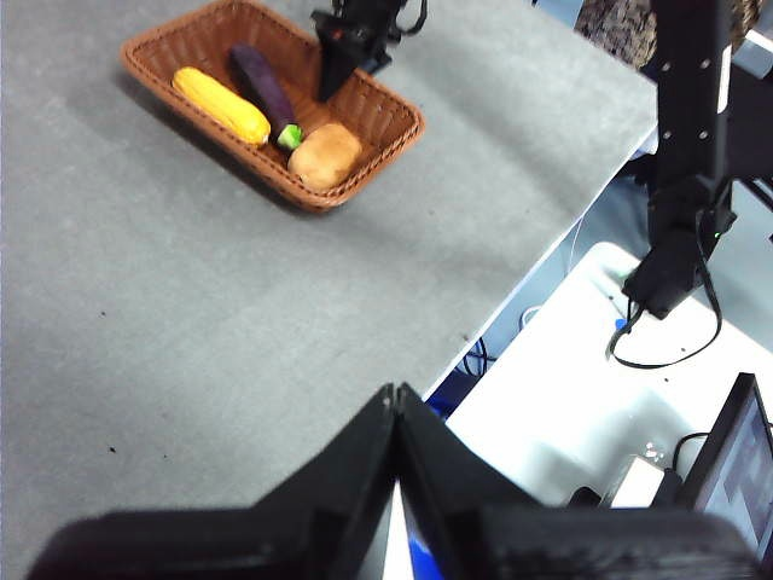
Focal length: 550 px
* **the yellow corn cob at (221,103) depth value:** 55.4 cm
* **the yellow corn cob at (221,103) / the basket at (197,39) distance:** 12.1 cm
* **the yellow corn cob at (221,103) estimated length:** 11.3 cm
